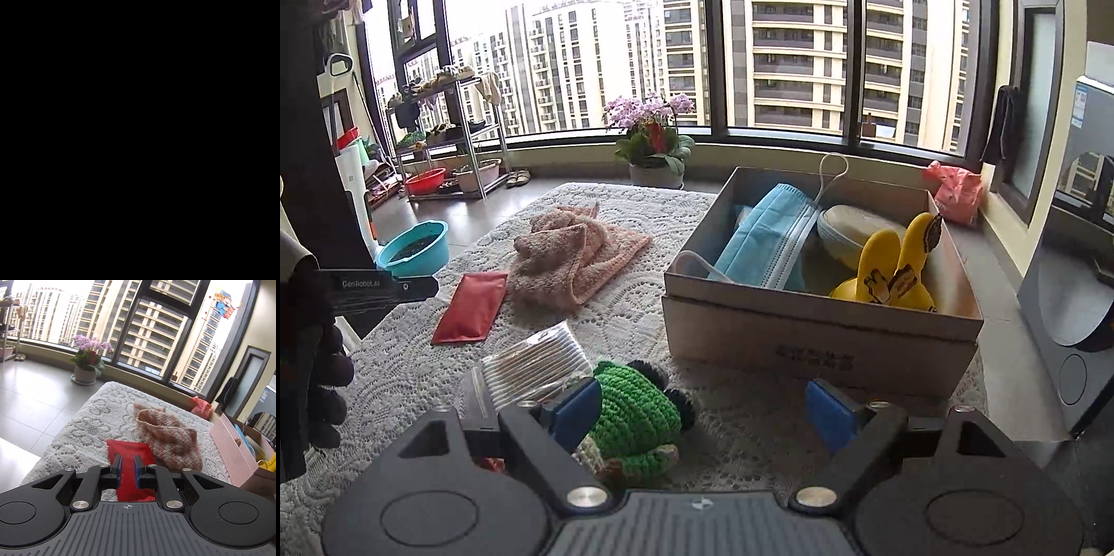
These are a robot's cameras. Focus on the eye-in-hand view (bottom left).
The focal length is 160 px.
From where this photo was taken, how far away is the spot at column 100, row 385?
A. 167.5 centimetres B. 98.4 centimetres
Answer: A. 167.5 centimetres
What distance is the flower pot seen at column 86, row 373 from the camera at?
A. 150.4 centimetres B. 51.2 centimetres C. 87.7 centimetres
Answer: A. 150.4 centimetres
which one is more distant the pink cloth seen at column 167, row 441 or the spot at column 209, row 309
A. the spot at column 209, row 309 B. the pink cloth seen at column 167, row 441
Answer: A. the spot at column 209, row 309
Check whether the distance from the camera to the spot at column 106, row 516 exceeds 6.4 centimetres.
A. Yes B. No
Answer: B. No
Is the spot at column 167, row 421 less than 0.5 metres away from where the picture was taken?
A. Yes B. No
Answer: A. Yes
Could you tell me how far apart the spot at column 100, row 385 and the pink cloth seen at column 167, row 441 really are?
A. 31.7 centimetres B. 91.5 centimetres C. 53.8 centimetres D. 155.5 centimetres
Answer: D. 155.5 centimetres
